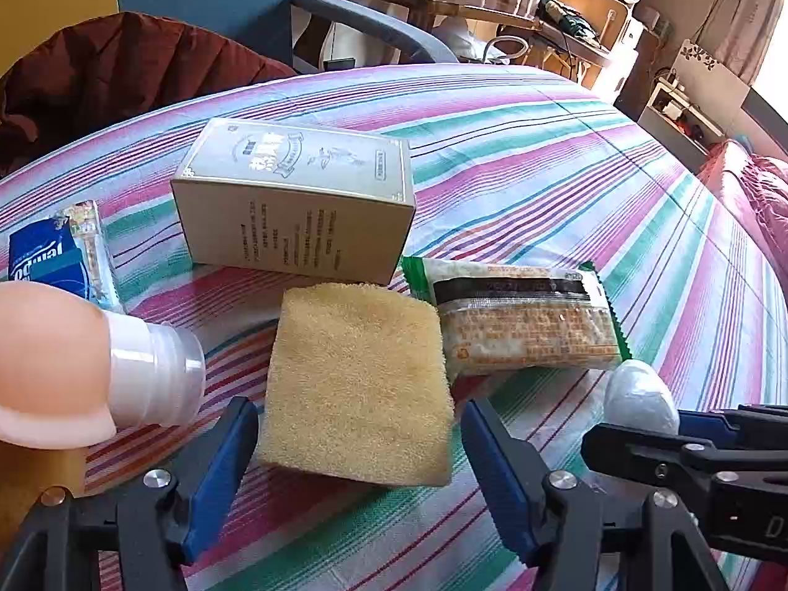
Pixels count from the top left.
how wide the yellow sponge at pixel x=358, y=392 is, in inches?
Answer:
2.2
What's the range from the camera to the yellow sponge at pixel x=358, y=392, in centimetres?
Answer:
10.7
